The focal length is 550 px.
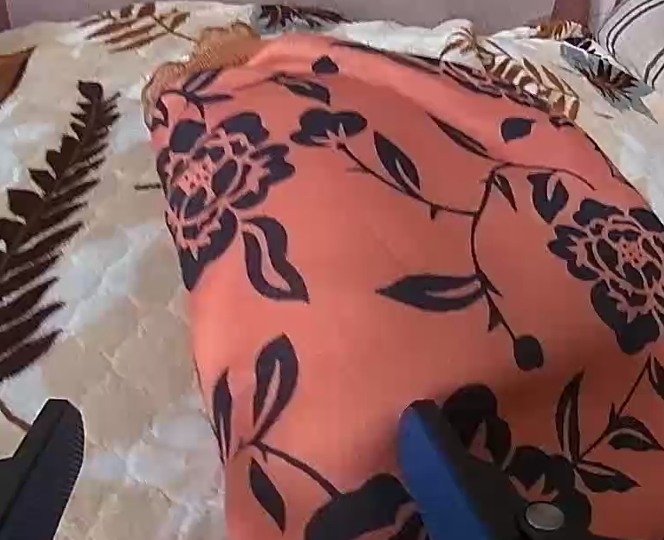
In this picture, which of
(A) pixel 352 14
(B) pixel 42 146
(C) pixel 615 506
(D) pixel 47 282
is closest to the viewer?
(C) pixel 615 506

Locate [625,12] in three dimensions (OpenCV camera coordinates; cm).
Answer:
(41.0, -33.5, 59.7)

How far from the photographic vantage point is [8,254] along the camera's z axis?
0.687 ft

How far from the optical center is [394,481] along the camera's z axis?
120mm

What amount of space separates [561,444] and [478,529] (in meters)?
0.077

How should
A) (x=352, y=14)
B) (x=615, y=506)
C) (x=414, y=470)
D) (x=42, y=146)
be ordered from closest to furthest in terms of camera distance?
(x=414, y=470)
(x=615, y=506)
(x=42, y=146)
(x=352, y=14)

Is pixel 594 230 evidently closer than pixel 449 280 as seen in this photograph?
No

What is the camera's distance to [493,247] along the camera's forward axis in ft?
0.565

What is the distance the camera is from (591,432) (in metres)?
0.146

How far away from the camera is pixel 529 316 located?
6.15 inches

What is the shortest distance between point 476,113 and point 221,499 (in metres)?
0.180

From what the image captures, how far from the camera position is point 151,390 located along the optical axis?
187 millimetres

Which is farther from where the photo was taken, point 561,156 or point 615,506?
point 561,156

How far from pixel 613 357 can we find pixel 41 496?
6.45 inches

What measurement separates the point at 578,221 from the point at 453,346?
0.086 metres

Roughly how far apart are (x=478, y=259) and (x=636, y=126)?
1.283 ft

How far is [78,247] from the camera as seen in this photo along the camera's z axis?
222 millimetres

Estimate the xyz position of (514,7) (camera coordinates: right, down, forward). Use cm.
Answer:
(23.0, -30.8, 57.4)

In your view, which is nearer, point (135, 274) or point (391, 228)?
point (391, 228)

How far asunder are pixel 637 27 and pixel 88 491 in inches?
29.52

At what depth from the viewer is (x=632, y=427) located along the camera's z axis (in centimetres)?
15.1

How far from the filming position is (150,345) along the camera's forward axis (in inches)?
7.88

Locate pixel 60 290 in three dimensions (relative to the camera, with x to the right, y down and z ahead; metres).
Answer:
(-0.111, 0.009, 0.205)
